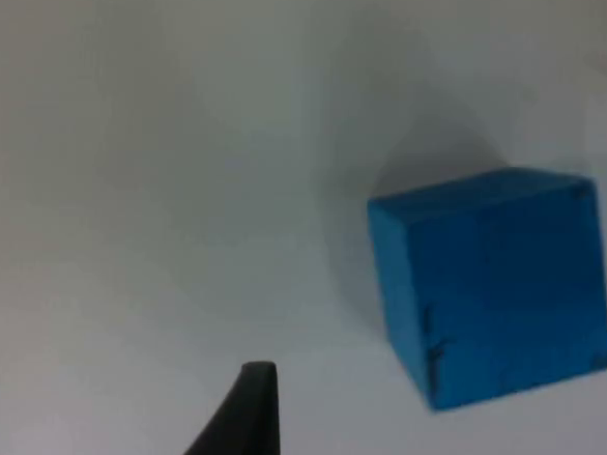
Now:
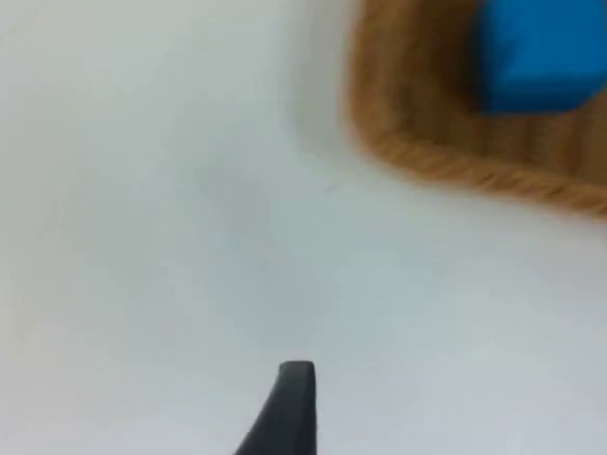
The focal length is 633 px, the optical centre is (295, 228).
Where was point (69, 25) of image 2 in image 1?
out of view
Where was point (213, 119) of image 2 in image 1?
out of view
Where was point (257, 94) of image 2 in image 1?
out of view
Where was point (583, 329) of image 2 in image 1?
out of view
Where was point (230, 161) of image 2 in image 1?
out of view
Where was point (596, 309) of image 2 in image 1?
out of view
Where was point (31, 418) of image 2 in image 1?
out of view
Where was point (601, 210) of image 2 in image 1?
out of view
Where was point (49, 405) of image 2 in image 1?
out of view
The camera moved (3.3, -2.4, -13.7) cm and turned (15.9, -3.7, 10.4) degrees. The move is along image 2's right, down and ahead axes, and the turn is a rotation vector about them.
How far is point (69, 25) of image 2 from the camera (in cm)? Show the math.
Match in image 1: out of view, so can't triangulate
Estimated depth ≈ 36.4 cm
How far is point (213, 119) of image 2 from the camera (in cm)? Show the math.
Match in image 1: out of view, so can't triangulate
Estimated depth ≈ 35.6 cm
